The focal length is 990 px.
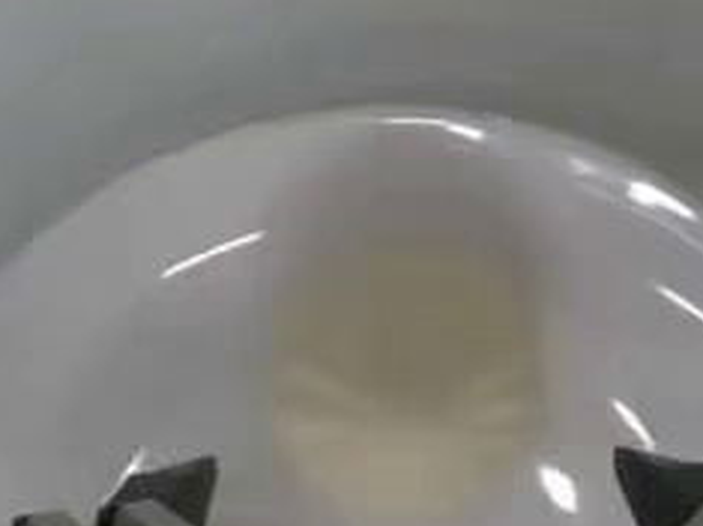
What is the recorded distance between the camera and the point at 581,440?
11.56 inches

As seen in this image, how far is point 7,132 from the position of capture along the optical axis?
0.956 feet

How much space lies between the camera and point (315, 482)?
0.293 meters

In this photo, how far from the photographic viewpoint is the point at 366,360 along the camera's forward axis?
29.0 centimetres

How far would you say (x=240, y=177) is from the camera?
27.2 cm

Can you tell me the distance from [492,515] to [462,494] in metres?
0.011

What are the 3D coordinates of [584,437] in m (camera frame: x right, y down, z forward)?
(0.070, 0.052, 0.294)

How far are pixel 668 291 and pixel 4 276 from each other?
0.614ft

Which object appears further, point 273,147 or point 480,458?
point 480,458

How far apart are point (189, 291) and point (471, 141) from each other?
0.090 meters

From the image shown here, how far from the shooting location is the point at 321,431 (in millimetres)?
291

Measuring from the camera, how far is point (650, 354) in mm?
290

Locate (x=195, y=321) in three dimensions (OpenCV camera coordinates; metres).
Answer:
(-0.044, 0.017, 0.284)

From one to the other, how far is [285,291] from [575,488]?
0.105 meters

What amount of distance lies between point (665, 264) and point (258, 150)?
4.77 inches

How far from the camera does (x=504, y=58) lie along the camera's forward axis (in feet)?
0.972

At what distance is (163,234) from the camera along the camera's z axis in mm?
275

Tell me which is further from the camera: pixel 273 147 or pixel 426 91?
pixel 426 91

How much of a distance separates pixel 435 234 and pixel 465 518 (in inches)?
3.38

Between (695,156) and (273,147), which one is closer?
(273,147)

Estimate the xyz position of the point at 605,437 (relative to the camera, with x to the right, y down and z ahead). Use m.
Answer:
(0.076, 0.052, 0.294)
